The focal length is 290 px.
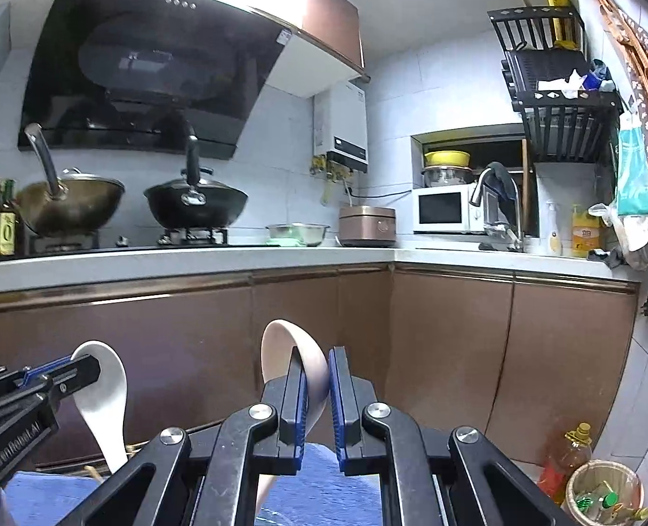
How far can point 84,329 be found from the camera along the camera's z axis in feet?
1.149

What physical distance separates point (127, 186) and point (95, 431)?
100.6cm

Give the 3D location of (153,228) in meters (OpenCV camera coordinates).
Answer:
(-0.630, -0.138, 0.937)

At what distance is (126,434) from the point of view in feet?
1.262

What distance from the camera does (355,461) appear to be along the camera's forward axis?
60 millimetres

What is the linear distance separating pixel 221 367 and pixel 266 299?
0.596 feet

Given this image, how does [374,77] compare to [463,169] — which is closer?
[463,169]

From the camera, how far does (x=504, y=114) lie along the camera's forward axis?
115.9cm

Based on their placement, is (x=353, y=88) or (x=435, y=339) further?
(x=353, y=88)

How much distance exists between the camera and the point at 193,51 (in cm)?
65.9

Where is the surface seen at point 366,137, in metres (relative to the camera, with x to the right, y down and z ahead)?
(0.260, -0.760, 1.620)

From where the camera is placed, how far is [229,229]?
1175 mm

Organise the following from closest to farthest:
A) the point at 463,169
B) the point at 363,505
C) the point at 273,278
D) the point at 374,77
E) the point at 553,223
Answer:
the point at 363,505
the point at 273,278
the point at 553,223
the point at 463,169
the point at 374,77

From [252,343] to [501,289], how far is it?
73.9 centimetres

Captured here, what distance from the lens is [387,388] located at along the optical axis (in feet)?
3.530

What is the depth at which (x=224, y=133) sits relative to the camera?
1.015 metres

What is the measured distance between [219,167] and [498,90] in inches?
58.95

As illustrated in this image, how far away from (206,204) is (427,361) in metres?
0.891

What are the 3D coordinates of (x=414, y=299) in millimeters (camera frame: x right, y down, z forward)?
(326, 127, 994)

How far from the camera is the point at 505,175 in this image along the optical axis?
1.004m

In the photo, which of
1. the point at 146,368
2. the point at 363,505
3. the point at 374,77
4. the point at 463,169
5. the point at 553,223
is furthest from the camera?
the point at 374,77

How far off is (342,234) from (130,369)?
1240 mm

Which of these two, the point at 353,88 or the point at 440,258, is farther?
the point at 353,88
